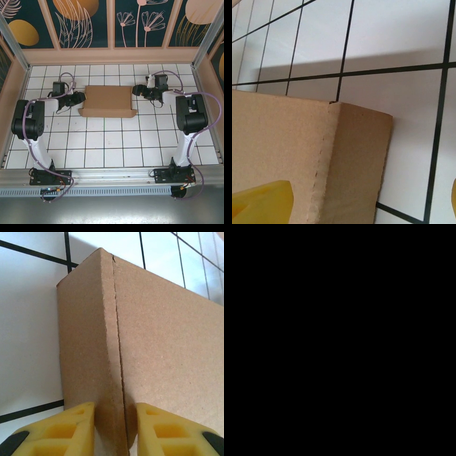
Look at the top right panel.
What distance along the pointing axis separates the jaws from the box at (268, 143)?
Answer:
Around 68 mm.
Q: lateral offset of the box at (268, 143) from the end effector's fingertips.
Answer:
Left: 81 mm.
